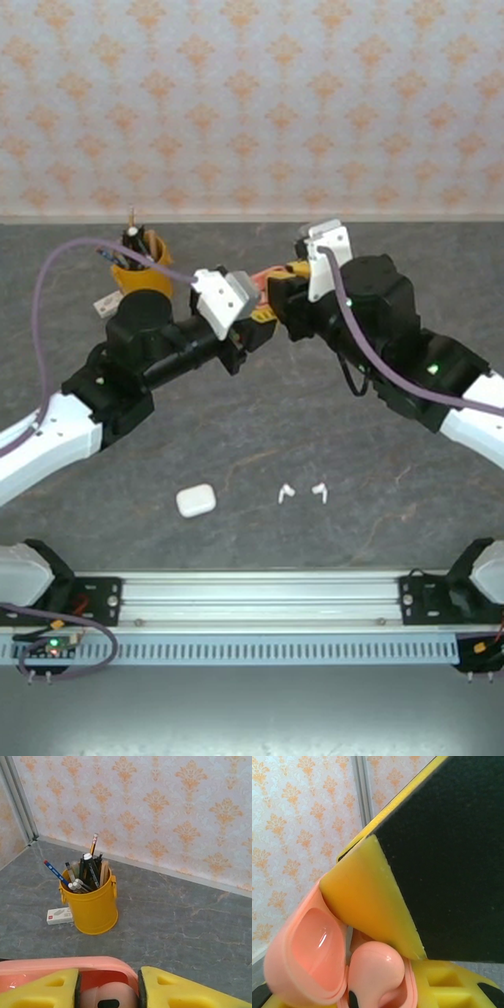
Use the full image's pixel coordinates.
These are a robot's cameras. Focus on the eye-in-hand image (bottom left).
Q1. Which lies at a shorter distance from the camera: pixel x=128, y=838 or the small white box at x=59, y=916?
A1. The small white box at x=59, y=916.

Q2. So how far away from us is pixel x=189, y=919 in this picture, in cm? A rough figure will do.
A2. 55 centimeters.

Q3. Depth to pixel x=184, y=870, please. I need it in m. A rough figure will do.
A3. 0.67 meters.

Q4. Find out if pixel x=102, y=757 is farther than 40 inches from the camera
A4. Nope.

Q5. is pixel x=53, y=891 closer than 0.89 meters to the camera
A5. Yep.

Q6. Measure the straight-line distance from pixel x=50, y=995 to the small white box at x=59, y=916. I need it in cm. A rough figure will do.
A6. 51 centimeters.

